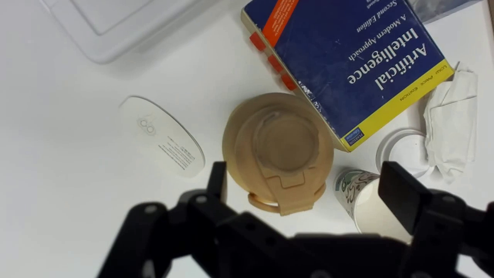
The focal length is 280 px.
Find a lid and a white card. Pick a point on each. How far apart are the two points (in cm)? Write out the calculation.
Lid: pixel (402, 147), depth ≈ 42.6 cm
White card: pixel (160, 136), depth ≈ 42.1 cm
Difference in the image plane ≈ 36.3 cm
Depth difference = 42.6 - 42.1 = 0.5 cm
Total distance = sqrt(difference in the image plane^2 + depth difference^2) = sqrt(36.3^2 + 0.5^2) = 36.3 cm
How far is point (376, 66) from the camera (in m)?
0.383
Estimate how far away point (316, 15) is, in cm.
37.1
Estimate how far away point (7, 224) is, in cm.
43.5
